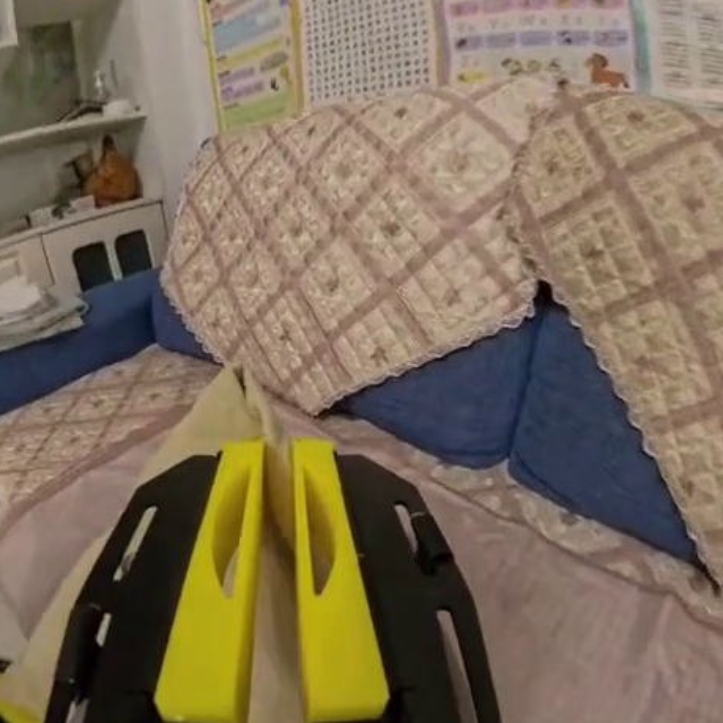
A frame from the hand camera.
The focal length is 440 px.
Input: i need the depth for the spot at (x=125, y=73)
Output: 148.4cm
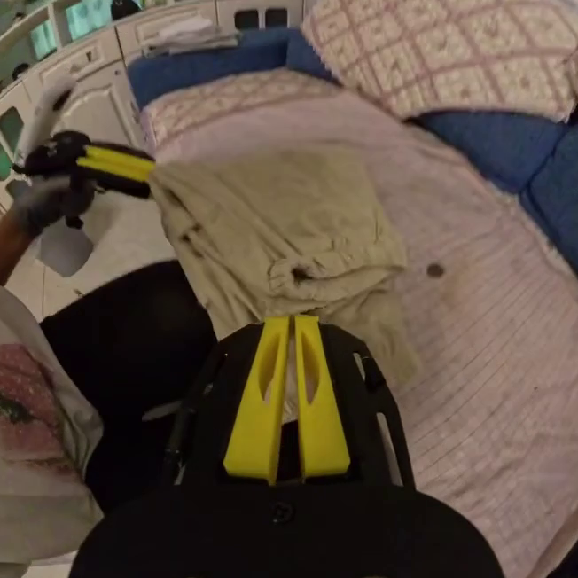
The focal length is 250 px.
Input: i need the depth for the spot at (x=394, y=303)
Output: 30.5cm
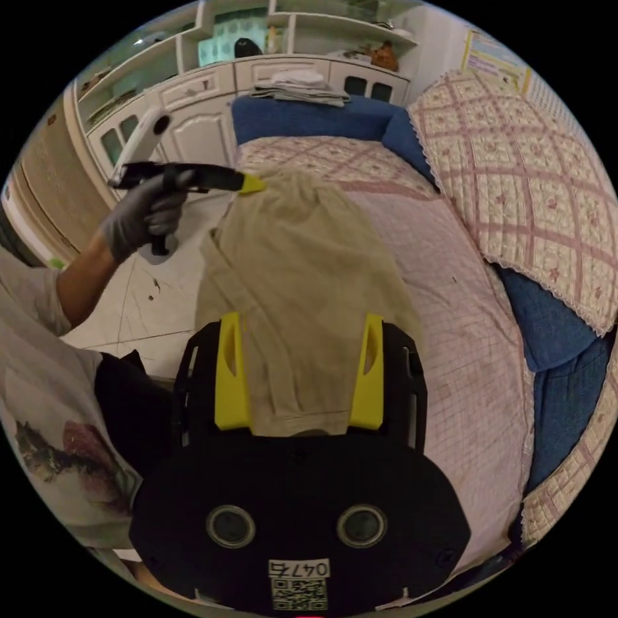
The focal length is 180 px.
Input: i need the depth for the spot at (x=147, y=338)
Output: 83.4cm
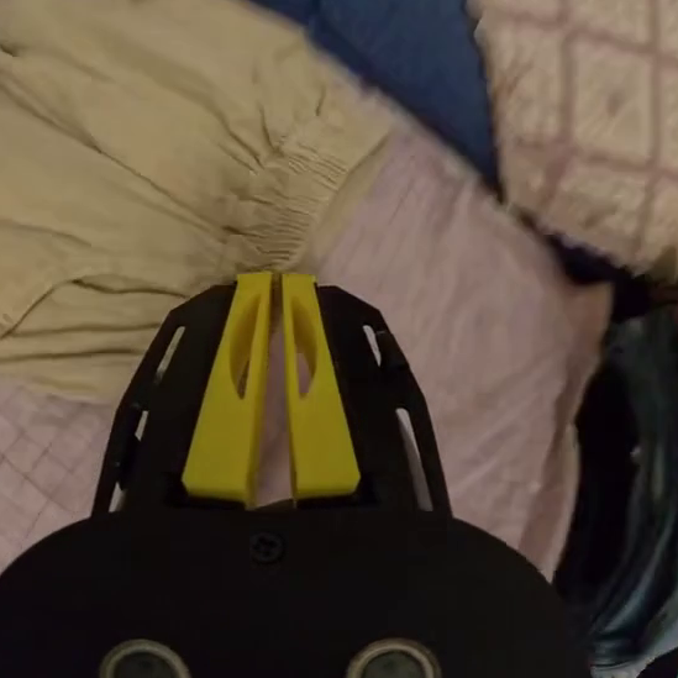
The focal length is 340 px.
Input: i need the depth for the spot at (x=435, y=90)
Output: 37.6cm
